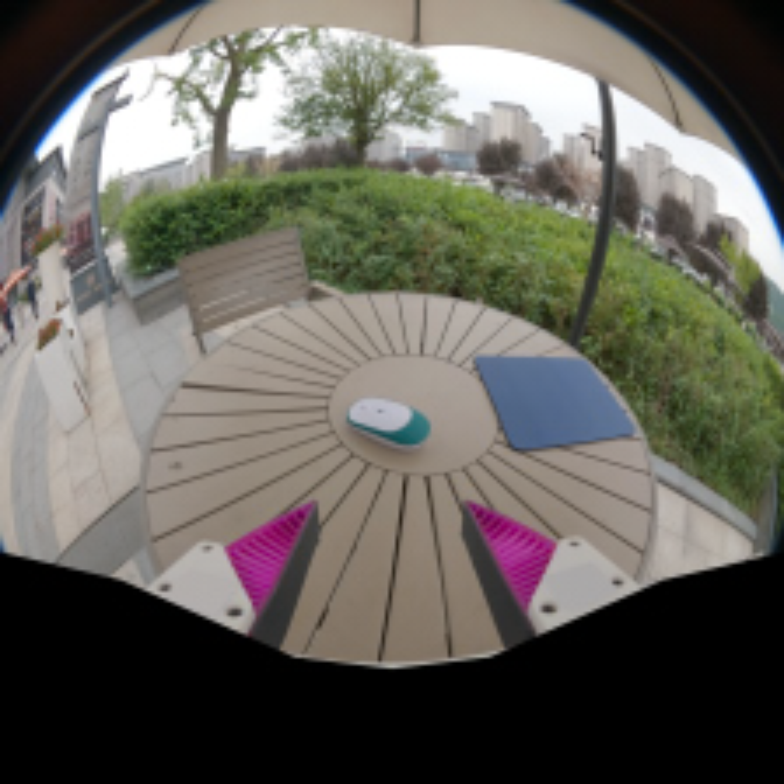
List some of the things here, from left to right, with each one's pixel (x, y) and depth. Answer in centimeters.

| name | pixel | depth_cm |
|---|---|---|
| wooden chair | [232, 281] | 90.0 |
| white and teal mouse | [386, 421] | 35.6 |
| blue mouse pad | [540, 400] | 42.9 |
| black metal pole | [607, 208] | 59.5 |

